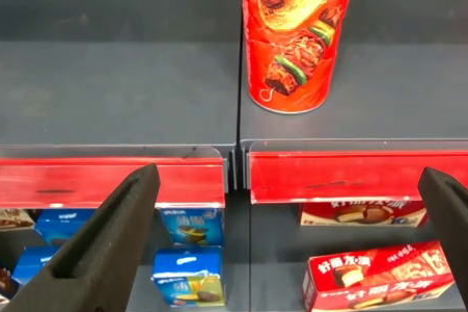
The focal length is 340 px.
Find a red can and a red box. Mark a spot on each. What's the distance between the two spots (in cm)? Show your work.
Red can: pixel (290, 52), depth: about 22.5 cm
Red box: pixel (383, 281), depth: about 49.6 cm
Offset across the image: about 27.5 cm
Depth offset = 49.6 - 22.5 = 27.1 cm
Straight-line distance = sqrt(offset across the image^2 + depth offset^2) = sqrt(27.5^2 + 27.1^2) = 38.6 cm
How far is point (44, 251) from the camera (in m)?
0.500
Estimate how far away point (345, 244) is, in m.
0.642
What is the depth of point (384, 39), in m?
0.326
